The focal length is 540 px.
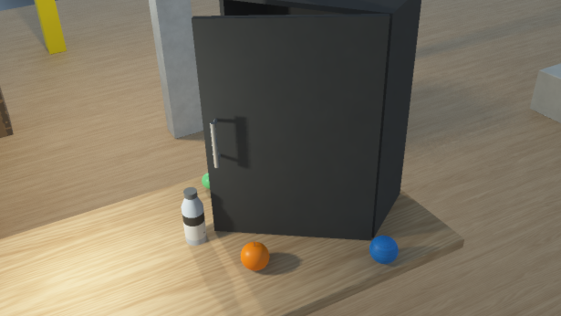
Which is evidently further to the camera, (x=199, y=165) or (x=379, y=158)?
(x=199, y=165)

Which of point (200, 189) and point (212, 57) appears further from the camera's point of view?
point (200, 189)

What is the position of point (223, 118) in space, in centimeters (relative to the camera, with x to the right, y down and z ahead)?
(-11.6, -8.2, 111.0)

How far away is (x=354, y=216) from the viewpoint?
121.7cm

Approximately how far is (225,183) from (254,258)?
177 mm

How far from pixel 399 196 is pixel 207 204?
0.478 meters

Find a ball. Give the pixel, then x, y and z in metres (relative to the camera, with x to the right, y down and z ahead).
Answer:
(383, 249), at (0.211, 0.189, 1.157)

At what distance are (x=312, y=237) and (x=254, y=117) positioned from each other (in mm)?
331

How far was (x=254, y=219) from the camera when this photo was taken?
125.0 cm

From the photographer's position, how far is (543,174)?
8.172ft

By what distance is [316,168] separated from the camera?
1157mm

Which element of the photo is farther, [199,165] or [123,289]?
[199,165]

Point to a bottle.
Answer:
[193,217]

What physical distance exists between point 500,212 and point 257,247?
1.458 metres

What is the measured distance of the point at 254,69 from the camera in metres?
1.044

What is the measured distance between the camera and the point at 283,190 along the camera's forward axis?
119.6 cm

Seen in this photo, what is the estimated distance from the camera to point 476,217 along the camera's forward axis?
2.253 m

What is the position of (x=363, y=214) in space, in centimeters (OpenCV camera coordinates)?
(17.9, 12.2, 121.1)

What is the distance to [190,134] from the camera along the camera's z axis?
9.342 feet
